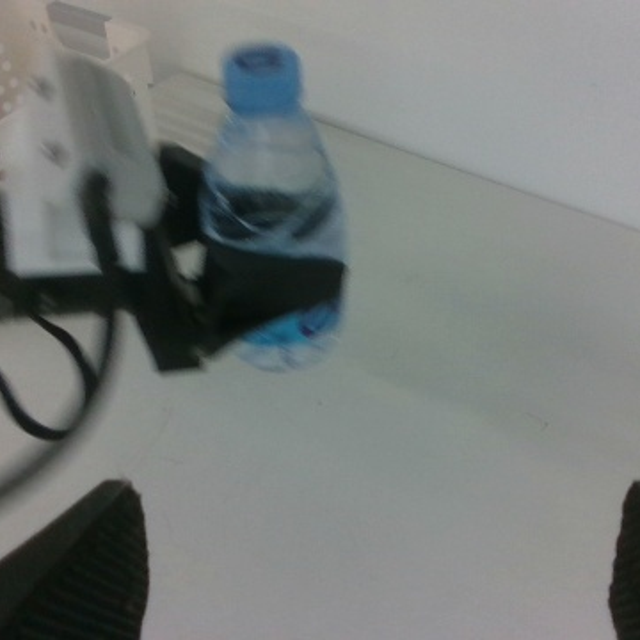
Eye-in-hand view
The distance from the camera to the bottle at (271, 205) is 32.8 cm.
In the photo, the bottle at (271, 205) is found to the left of the gripper.
